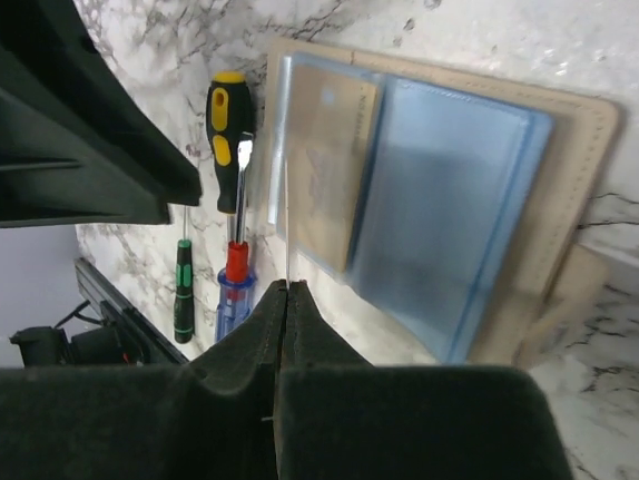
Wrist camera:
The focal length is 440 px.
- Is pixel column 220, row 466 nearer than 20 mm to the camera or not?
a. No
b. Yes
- a. No
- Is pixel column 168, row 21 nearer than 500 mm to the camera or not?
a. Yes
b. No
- a. Yes
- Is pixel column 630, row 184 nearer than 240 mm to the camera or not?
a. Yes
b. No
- a. Yes
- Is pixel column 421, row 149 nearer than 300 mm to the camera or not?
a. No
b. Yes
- b. Yes
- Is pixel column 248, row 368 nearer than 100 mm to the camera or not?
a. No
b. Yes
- b. Yes
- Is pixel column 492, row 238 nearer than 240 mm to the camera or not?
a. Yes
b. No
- a. Yes
